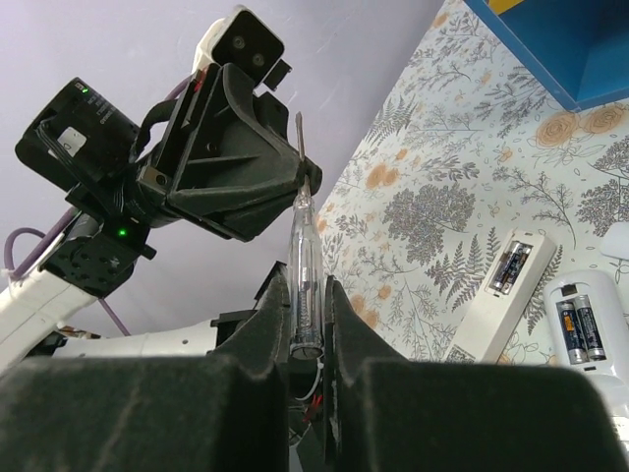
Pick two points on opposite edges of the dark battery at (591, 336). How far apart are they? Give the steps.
True size ~ 4.4 cm
Edges: (580, 295), (598, 359)
Size in pixels = sqrt((598 - 580)**2 + (359 - 295)**2) = 66 px
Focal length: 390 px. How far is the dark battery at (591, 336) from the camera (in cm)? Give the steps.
Depth = focal length * true size / size in pixels = 390 * 4.4 / 66 = 26.0 cm
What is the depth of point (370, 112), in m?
0.728
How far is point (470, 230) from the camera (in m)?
0.401
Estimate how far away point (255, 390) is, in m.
0.047
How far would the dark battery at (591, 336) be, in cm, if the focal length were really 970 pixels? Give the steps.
Depth = focal length * true size / size in pixels = 970 * 4.4 / 66 = 64.7 cm
